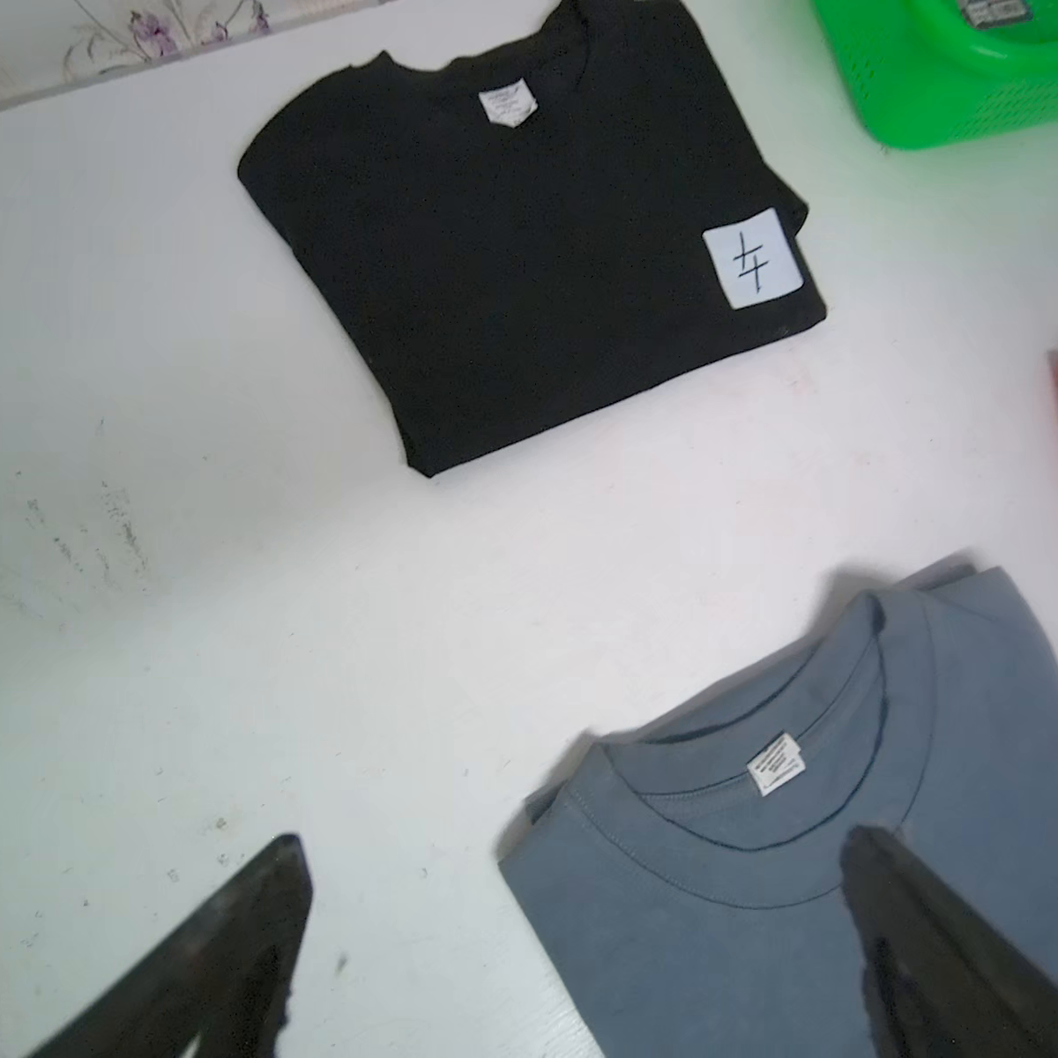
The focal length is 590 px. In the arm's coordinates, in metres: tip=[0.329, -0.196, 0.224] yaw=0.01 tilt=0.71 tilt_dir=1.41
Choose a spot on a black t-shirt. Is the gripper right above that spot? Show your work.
Black t-shirt: pixel (551, 258)
Where the gripper would land: (522, 729)
Offset right in the picture ≈ 0.009 m
Offset up in the picture ≈ 0.245 m
Picture right, in the arm's axes = (cos(yaw), sin(yaw)) = (cos(0.01), sin(0.01)) = (1.000, 0.010)
Picture up, in the arm's axes = (-sin(yaw), cos(yaw)) = (-0.010, 1.000)
Move = offset right × picture right + offset up × picture up = 0.009 × (1.000, 0.010) + 0.245 × (-0.010, 1.000) = (0.007, 0.245) m
Target = tip + move = (0.329, -0.196) + (0.007, 0.245) = (0.336, 0.049) m
Distance to move = √(0.007² + 0.245²) = 0.245 m
Lined up (within 0.02 m)? 0.245 ≥ 0.02, so no
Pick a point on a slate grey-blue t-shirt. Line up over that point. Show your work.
Slate grey-blue t-shirt: pixel (674, 879)
Where the gripper would land: (522, 729)
Offset right in the picture ≈ 0.073 m
Offset up in the picture ≈ -0.064 m
Picture right, in the arm's axes = (cos(yaw), sin(yaw)) = (cos(0.01), sin(0.01)) = (1.000, 0.010)
Picture up, in the arm's axes = (-sin(yaw), cos(yaw)) = (-0.010, 1.000)
Move = offset right × picture right + offset up × picture up = 0.073 × (1.000, 0.010) + (-0.064) × (-0.010, 1.000) = (0.074, -0.063) m
Target = tip + move = (0.329, -0.196) + (0.074, -0.063) = (0.403, -0.259) m
Distance to move = √(0.074² + (-0.063)²) = 0.097 m
Already lined up (within 0.02 m)? 0.097 ≥ 0.02, so no
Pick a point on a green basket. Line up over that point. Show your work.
Green basket: pixel (944, 82)
Where the gripper would land: (522, 729)
Offset right in the picture ≈ 0.217 m
Offset up in the picture ≈ 0.319 m
Picture right, in the arm's axes = (cos(yaw), sin(yaw)) = (cos(0.01), sin(0.01)) = (1.000, 0.010)
Picture up, in the arm's axes = (-sin(yaw), cos(yaw)) = (-0.010, 1.000)
Move = offset right × picture right + offset up × picture up = 0.217 × (1.000, 0.010) + 0.319 × (-0.010, 1.000) = (0.214, 0.321) m
Target = tip + move = (0.329, -0.196) + (0.214, 0.321) = (0.543, 0.125) m
Distance to move = √(0.214² + 0.321²) = 0.386 m
Already lined up (within 0.02 m)? 0.386 ≥ 0.02, so no
